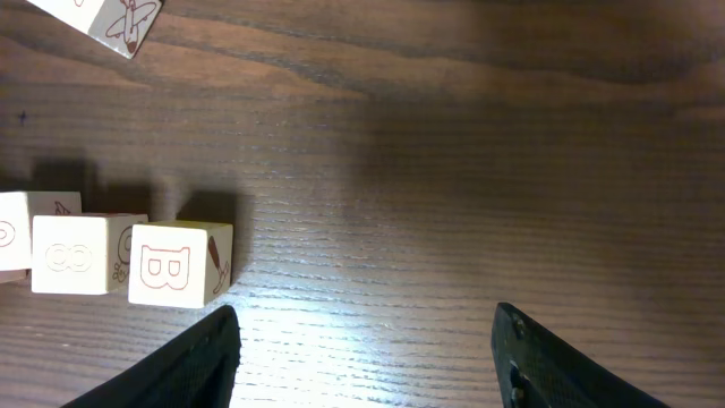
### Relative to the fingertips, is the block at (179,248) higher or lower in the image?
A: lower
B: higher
B

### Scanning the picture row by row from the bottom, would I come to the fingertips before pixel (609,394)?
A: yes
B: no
B

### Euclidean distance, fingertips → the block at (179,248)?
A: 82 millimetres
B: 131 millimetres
A

